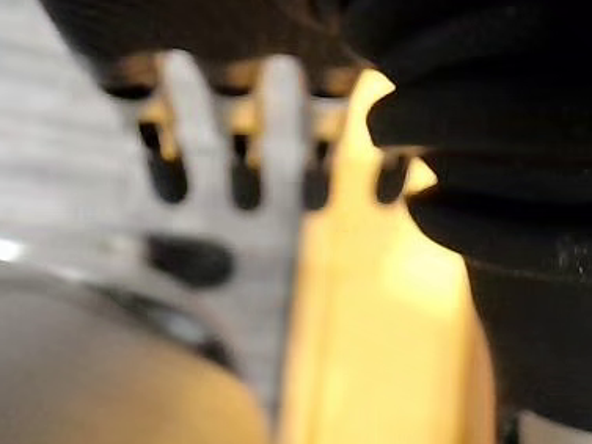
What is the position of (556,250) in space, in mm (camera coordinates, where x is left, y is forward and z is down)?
(-29, 56, 3)

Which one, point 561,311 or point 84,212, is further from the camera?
point 84,212

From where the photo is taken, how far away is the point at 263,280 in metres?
0.566

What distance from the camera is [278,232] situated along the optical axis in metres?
0.580

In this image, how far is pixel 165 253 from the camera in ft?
1.750

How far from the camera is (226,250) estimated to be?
1.824 ft

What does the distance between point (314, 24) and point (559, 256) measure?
49 millimetres

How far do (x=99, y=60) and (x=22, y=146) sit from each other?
1.551 ft

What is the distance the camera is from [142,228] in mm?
529

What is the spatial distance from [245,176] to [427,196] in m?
0.135

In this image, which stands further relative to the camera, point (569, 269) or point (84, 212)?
point (84, 212)

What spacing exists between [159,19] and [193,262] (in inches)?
18.13

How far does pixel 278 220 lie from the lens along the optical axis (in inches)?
22.91

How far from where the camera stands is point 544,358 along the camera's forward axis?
6.5 centimetres

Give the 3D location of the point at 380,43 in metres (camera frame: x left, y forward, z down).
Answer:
(-0.011, 0.067, -0.023)

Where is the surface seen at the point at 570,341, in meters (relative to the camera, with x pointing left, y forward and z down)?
(-0.035, 0.062, 0.015)

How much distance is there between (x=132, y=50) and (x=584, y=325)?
10.1cm

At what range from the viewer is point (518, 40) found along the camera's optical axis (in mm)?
55

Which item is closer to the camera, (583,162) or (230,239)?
(583,162)

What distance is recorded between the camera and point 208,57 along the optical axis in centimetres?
11.6

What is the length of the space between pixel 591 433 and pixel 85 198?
0.532m
